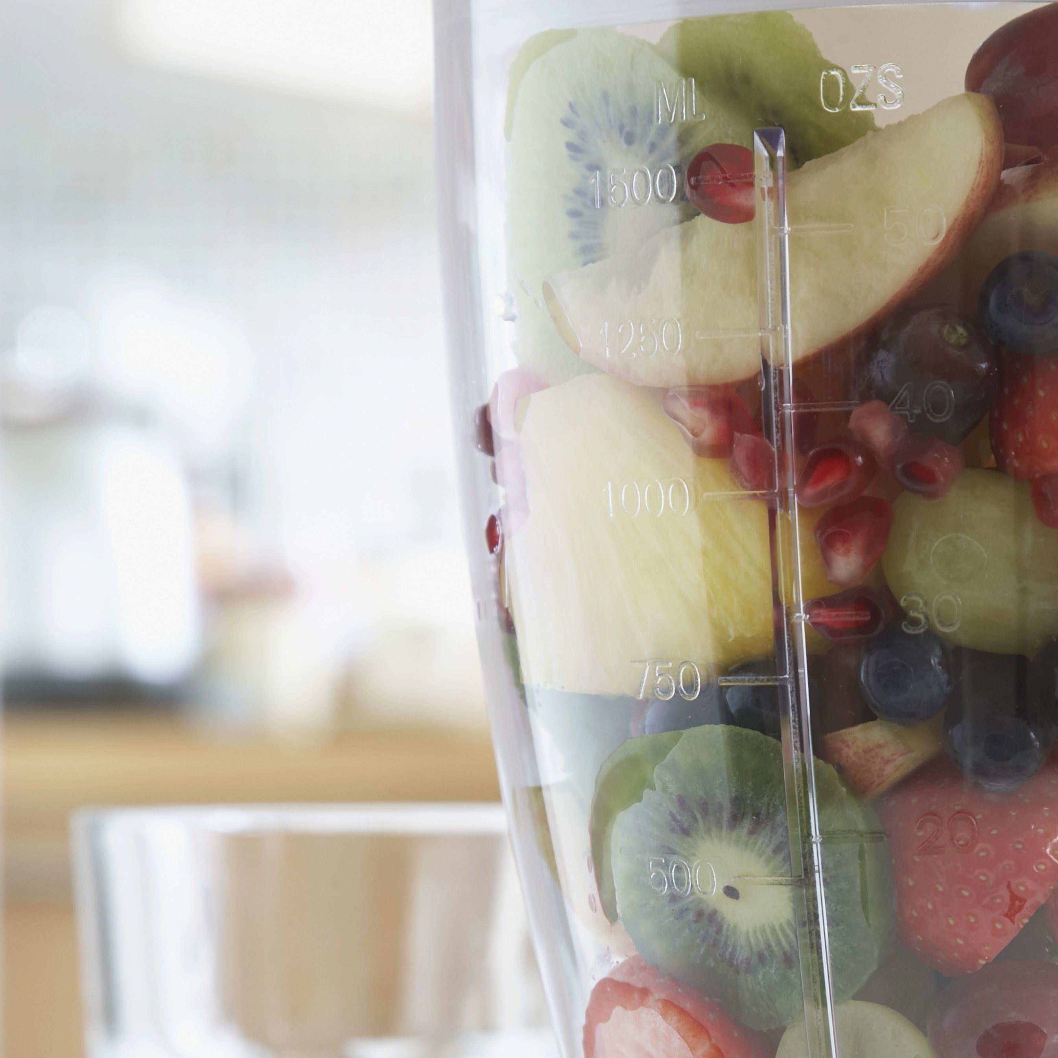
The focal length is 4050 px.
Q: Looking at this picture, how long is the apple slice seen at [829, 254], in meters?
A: approx. 0.058 m
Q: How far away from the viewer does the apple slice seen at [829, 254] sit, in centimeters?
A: approx. 50.1 cm
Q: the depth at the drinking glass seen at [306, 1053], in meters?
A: approx. 0.720 m
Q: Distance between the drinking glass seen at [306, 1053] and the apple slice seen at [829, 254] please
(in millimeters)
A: approx. 264 mm
